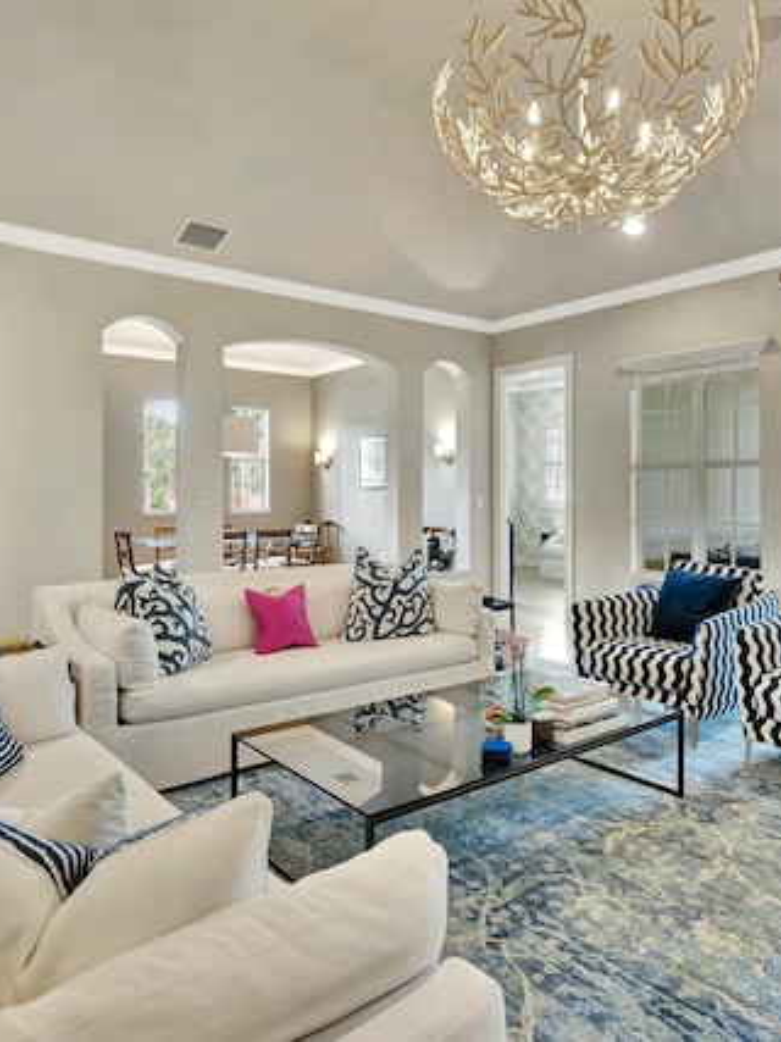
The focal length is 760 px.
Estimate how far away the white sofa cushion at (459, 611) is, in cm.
421.5
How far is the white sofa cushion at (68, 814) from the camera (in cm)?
119.9
